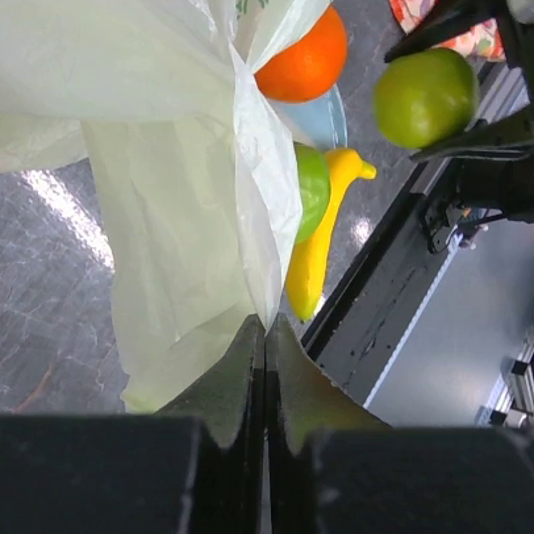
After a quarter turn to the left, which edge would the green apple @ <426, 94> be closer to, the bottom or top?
top
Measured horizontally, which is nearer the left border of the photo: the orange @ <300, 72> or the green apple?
the orange
